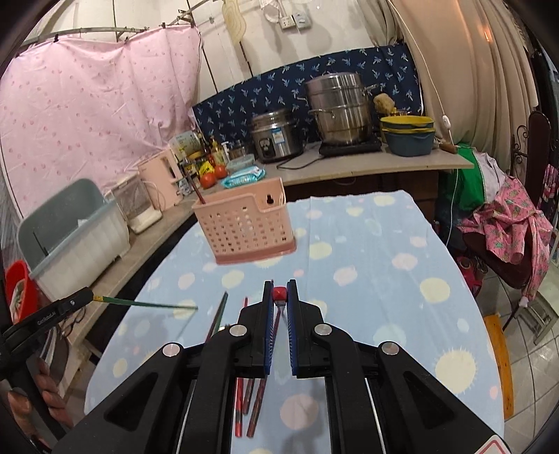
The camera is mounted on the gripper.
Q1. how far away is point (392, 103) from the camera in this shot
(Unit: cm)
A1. 78.4 centimetres

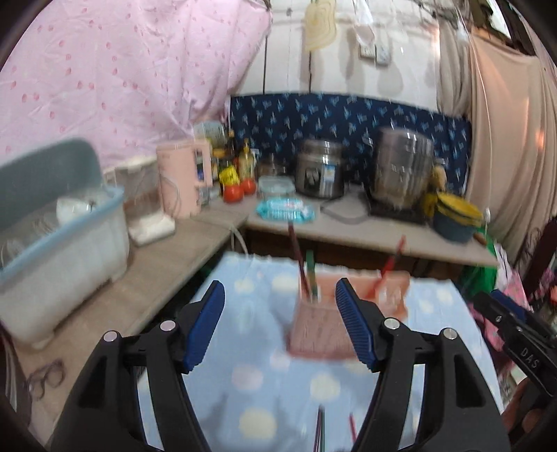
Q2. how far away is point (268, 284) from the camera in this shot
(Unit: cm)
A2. 47.4 centimetres

